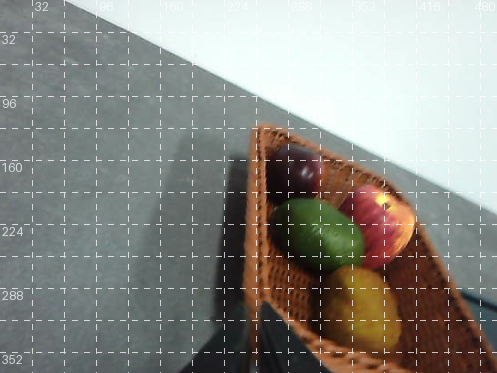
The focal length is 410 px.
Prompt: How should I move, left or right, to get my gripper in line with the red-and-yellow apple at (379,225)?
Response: right

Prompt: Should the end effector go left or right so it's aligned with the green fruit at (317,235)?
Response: right

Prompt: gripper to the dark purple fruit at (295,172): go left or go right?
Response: right

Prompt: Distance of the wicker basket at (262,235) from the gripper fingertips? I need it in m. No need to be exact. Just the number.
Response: 0.15

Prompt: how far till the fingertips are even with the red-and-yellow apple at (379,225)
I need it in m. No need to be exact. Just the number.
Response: 0.23

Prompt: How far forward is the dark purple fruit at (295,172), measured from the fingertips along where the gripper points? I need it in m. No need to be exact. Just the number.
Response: 0.27

